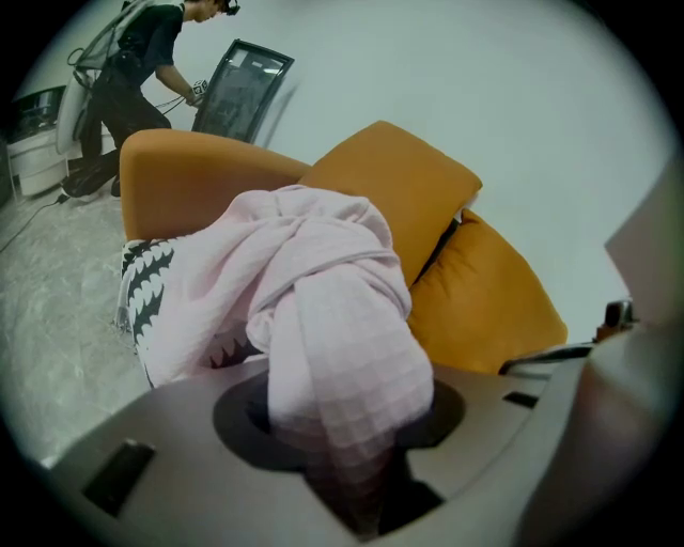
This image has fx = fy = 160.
Operator: How far does the surface at (435, 212) lie from the point of view of this shot?
Robot: I'd say 287 mm.
Operator: Estimate how far from the lens the surface at (403, 213) is.
Robot: Around 285 mm.
Operator: Check whether the distance from the camera to the surface at (372, 156) is below 700 mm.
Robot: yes
Operator: Measure the straight-line distance from the surface at (403, 213) to the surface at (457, 275).
Robot: I get 163 mm.
Operator: How far away does the surface at (246, 167) sit from the point where this was shot?
Robot: Somewhere near 244 mm.
Operator: How much distance separates the camera from the surface at (446, 312)?
Robot: About 261 mm from the camera.
Operator: What's the depth to the surface at (457, 275)?
Robot: 277 mm.
